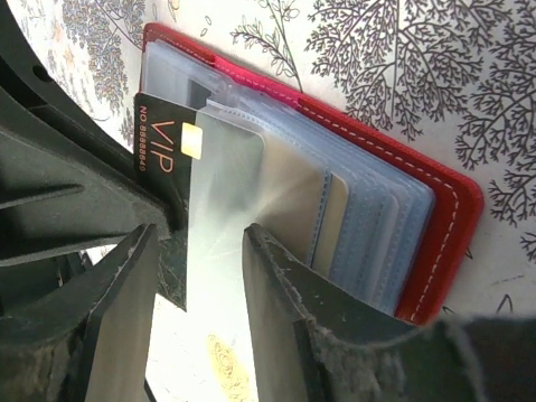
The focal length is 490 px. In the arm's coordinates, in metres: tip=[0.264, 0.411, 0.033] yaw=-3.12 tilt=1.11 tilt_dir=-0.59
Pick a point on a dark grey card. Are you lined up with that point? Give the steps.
Dark grey card: pixel (162, 148)
Spot straight below the gripper: (232, 222)
Gap right in the picture ~ -0.031 m
Gap up in the picture ~ 0.020 m
Picture right, in the arm's axes = (cos(yaw), sin(yaw)) = (cos(-3.12), sin(-3.12)) = (-1.000, -0.022)
Picture up, in the arm's axes = (-sin(yaw), cos(yaw)) = (0.022, -1.000)
Move = gap right * picture right + gap up * picture up = -0.031 * (-1.000, -0.022) + 0.020 * (0.022, -1.000) = (0.031, -0.019) m
New position = tip + move = (0.264, 0.411) + (0.031, -0.019) = (0.295, 0.392) m
Length of the move = sqrt(0.031**2 + (-0.019)**2) = 0.036 m
Lined up (within 0.02 m)? 0.036 >= 0.02, so no
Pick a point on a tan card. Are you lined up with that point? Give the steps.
Tan card: pixel (316, 217)
Spot straight below the gripper: (232, 222)
Gap right in the picture ~ 0.033 m
Gap up in the picture ~ 0.015 m
Picture right, in the arm's axes = (cos(yaw), sin(yaw)) = (cos(-3.12), sin(-3.12)) = (-1.000, -0.022)
Picture up, in the arm's axes = (-sin(yaw), cos(yaw)) = (0.022, -1.000)
Move = gap right * picture right + gap up * picture up = 0.033 * (-1.000, -0.022) + 0.015 * (0.022, -1.000) = (-0.033, -0.016) m
New position = tip + move = (0.264, 0.411) + (-0.033, -0.016) = (0.231, 0.395) m
Length of the move = sqrt((-0.033)**2 + (-0.016)**2) = 0.037 m
Lined up (within 0.02 m)? 0.037 >= 0.02, so no
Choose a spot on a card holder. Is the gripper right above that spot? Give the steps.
Card holder: pixel (440, 223)
Spot straight below the gripper: (232, 222)
Gap right in the picture ~ 0.059 m
Gap up in the picture ~ 0.021 m
Picture right, in the arm's axes = (cos(yaw), sin(yaw)) = (cos(-3.12), sin(-3.12)) = (-1.000, -0.022)
Picture up, in the arm's axes = (-sin(yaw), cos(yaw)) = (0.022, -1.000)
Move = gap right * picture right + gap up * picture up = 0.059 * (-1.000, -0.022) + 0.021 * (0.022, -1.000) = (-0.059, -0.022) m
New position = tip + move = (0.264, 0.411) + (-0.059, -0.022) = (0.205, 0.389) m
Length of the move = sqrt((-0.059)**2 + (-0.022)**2) = 0.063 m
Lined up (within 0.02 m)? 0.063 >= 0.02, so no
